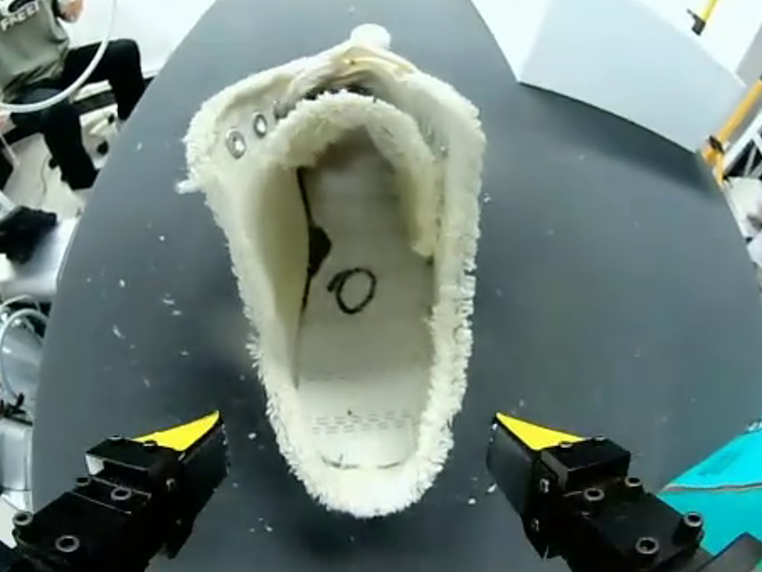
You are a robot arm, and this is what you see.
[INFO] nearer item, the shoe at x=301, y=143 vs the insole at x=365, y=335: the shoe
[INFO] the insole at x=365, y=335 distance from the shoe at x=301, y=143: 3 in
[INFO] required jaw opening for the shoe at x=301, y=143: 3 in
